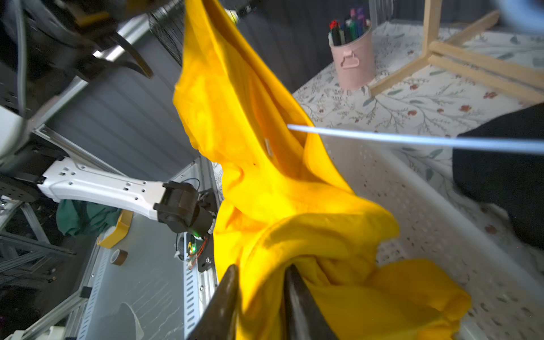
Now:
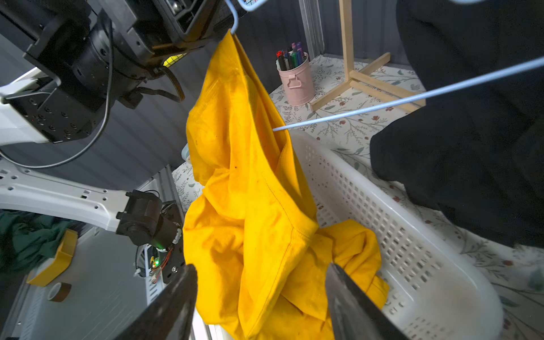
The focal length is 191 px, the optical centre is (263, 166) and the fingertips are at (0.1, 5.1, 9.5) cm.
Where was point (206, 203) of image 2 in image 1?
[233, 204]
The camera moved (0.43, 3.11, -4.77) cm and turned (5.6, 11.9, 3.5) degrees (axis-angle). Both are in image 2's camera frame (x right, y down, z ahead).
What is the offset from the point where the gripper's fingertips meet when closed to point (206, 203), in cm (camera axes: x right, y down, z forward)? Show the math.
Match in image 1: (233, 204)
Lens distortion: small
Corrected for the turn = (233, 204) rotated by (-5.6, -11.9, -3.5) degrees = (192, 230)
Disparity in y = 230 - 203 = 27 px
Pixels from centre = 230 - 166 = 64 px
Depth = (focal length * move down - pixels from centre * move ahead) / disparity = (191 * 3.11 - 64 * (-4.77)) / 27 = (594.01 - (-305.28)) / 27 = 899.29 / 27 = 33.3 cm
Right of the camera ≈ -10.1 cm
Down from the camera ≈ 6.0 cm
Offset = (right, down, depth) - fingertips = (-10.1, 6.0, 33.3) - (0.1, 5.1, 9.5) = (-10.2, 0.9, 23.8) cm
Between the fingers? no
